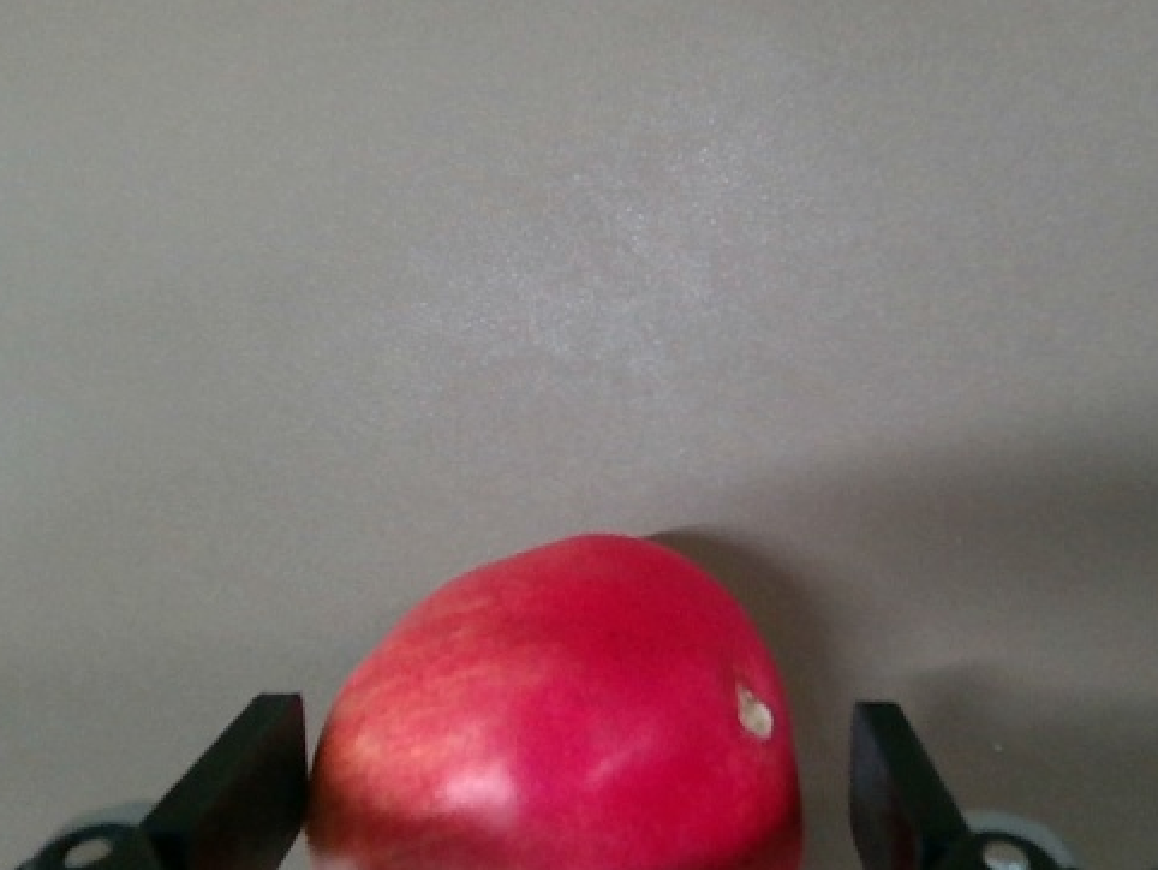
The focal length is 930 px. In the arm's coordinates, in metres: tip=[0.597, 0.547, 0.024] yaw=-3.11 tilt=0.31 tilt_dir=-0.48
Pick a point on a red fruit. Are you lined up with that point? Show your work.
Red fruit: pixel (553, 775)
Spot straight below the gripper: (586, 721)
Gap right in the picture ~ 0.012 m, ignoring height (the point only appears left of the landing spot because of the viewpoint)
Gap up in the picture ~ 0.009 m, ignoring height (the point only appears below the landing spot because of the viewpoint)
Picture right, in the arm's axes = (cos(yaw), sin(yaw)) = (cos(-3.11), sin(-3.11)) = (-1.000, -0.032)
Picture up, in the arm's axes = (-sin(yaw), cos(yaw)) = (0.032, -1.000)
Move = gap right * picture right + gap up * picture up = 0.012 * (-1.000, -0.032) + 0.009 * (0.032, -1.000) = (-0.012, -0.009) m
Target = tip + move = (0.597, 0.547) + (-0.012, -0.009) = (0.585, 0.538) m
Distance to move = sqrt((-0.012)**2 + (-0.009)**2) = 0.015 m
Lined up (within 0.02 m)? 0.015 < 0.02, so yes
